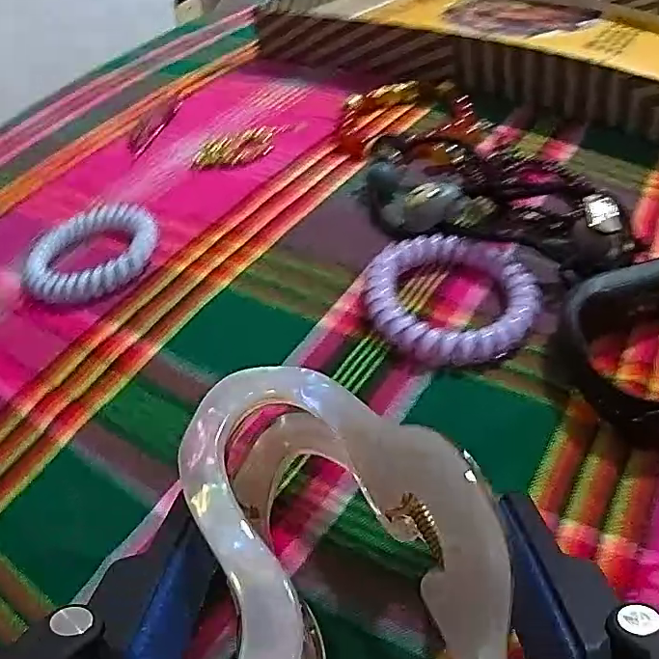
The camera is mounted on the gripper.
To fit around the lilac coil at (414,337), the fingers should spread 5.2 cm.
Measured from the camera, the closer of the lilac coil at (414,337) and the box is the lilac coil.
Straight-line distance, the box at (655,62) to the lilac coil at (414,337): 30.4 cm.
